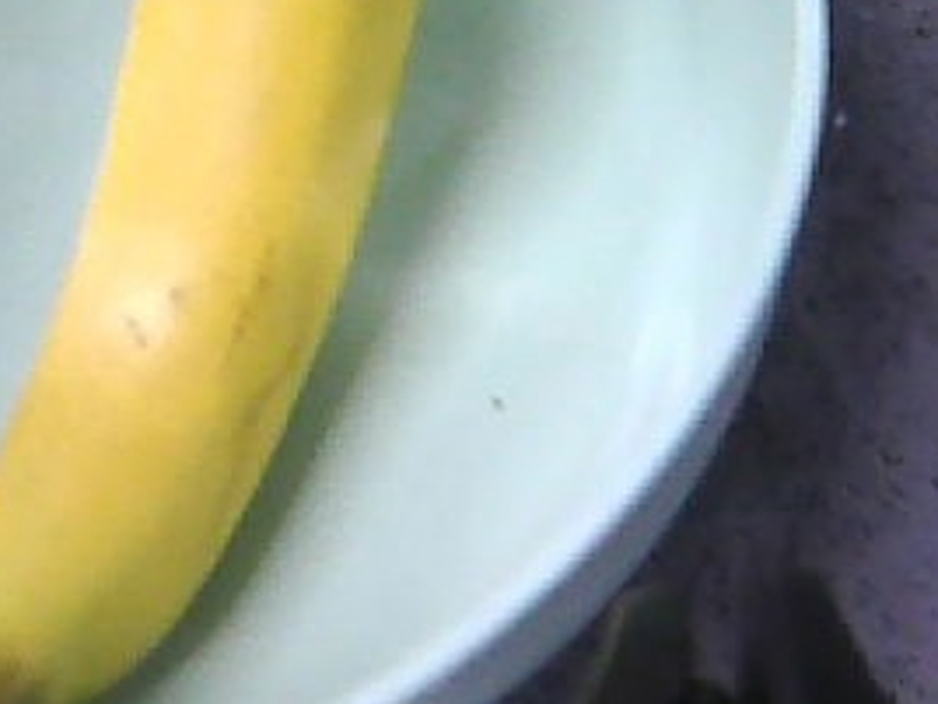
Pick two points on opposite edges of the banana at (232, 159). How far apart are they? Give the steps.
Real span ~ 3.8 cm
Endpoints: (110, 124), (365, 199)
Span in pixels = sqrt((365 - 110)**2 + (199 - 124)**2) = 266 px
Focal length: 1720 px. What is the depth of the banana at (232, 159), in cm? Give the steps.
Depth = focal length * real span / span in pixels = 1720 * 3.8 / 266 = 24.6 cm
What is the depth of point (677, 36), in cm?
27.2
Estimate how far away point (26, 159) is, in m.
0.305
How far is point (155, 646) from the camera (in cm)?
25.8
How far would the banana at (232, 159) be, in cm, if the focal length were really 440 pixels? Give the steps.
Depth = focal length * real span / span in pixels = 440 * 3.8 / 266 = 6.3 cm
